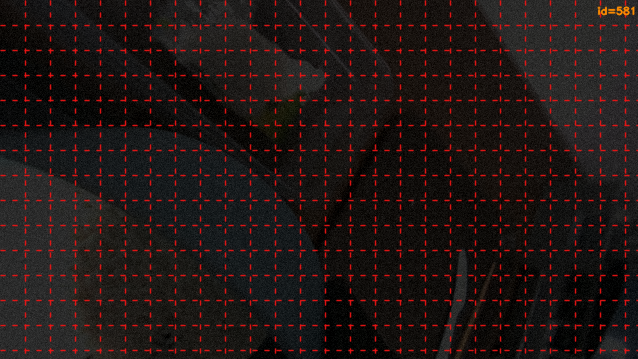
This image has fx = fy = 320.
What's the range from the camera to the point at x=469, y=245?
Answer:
44.4 centimetres.
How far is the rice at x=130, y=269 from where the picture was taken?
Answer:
11.7 centimetres.
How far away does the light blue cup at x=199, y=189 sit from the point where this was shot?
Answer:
7.9 centimetres.
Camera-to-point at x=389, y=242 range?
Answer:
36.9 centimetres.
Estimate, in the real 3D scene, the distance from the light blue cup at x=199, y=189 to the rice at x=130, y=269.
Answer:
6.3 centimetres.
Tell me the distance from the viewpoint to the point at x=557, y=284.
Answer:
46.3 centimetres.
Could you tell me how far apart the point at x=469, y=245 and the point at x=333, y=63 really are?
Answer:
32.2 centimetres.
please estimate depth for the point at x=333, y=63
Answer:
26.9 centimetres.
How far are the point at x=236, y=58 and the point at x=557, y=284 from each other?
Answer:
52.1 centimetres.
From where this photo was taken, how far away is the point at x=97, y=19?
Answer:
23.5 centimetres.
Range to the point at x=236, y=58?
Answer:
25.0 centimetres.
